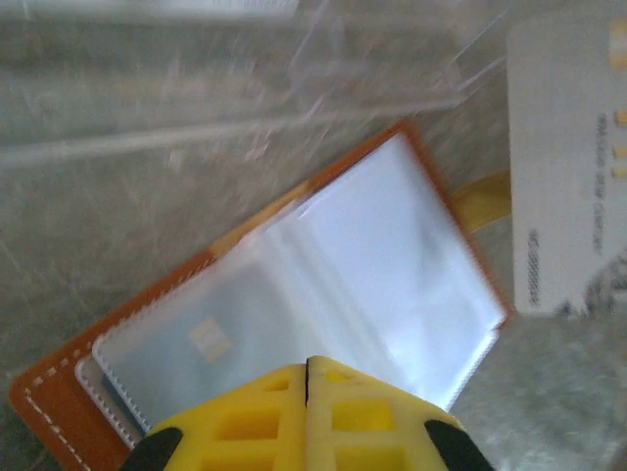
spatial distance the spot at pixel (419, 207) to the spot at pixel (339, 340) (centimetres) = 6.7
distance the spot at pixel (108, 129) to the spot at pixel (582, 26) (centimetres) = 13.4
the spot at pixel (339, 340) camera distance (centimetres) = 13.0
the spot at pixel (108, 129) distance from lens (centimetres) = 11.1
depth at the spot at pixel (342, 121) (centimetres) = 15.6
